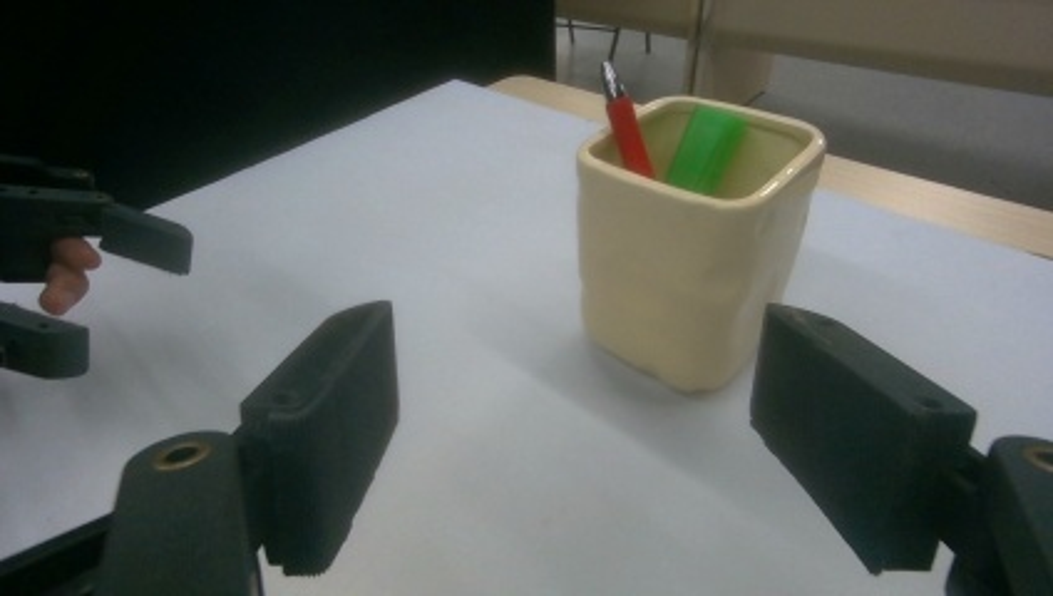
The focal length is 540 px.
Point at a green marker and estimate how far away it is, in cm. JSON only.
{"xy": [714, 130], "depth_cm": 24.1}
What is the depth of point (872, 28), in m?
1.32
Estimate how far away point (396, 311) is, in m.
0.33
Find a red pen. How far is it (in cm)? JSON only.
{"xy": [619, 105], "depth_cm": 22.8}
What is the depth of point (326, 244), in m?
0.39
